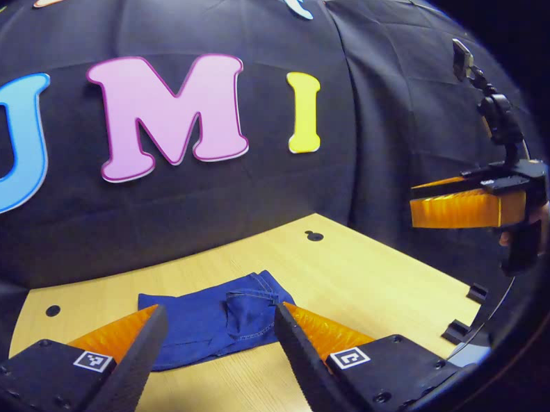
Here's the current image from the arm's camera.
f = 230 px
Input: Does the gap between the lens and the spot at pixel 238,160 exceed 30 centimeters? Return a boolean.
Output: true
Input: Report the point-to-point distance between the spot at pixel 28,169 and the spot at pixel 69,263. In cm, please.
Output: approx 30.3 centimeters
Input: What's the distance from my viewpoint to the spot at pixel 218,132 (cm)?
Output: The spot at pixel 218,132 sits about 50.8 centimeters away.
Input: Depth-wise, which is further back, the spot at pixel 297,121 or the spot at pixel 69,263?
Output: the spot at pixel 297,121
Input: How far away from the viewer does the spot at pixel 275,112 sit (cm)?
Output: About 60.6 centimeters from the camera.
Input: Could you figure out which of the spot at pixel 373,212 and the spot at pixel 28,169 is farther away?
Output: The spot at pixel 373,212 is the more distant one.
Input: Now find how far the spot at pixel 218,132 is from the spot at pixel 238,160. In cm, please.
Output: Estimated: 10.8 centimeters.
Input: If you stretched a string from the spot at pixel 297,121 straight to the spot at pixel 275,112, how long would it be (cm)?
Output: Roughly 9.5 centimeters.
